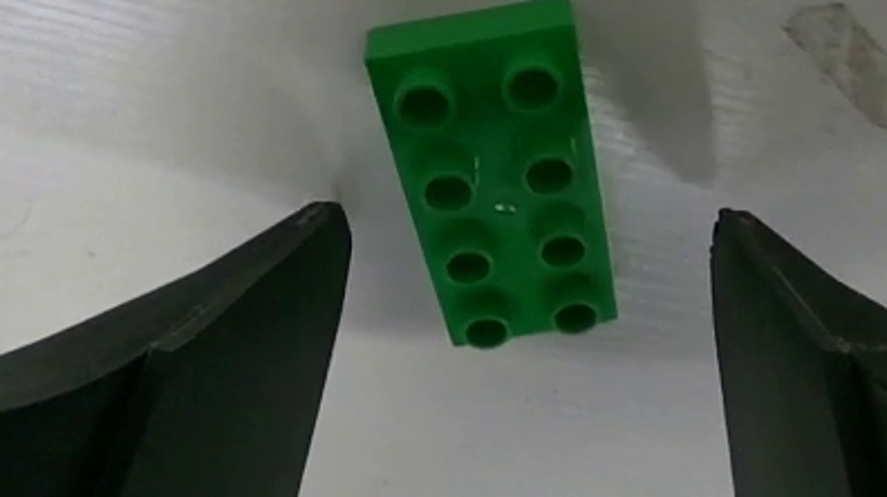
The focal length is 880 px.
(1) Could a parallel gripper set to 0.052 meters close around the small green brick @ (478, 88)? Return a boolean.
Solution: true
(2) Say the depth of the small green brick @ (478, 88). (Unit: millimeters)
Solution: 132
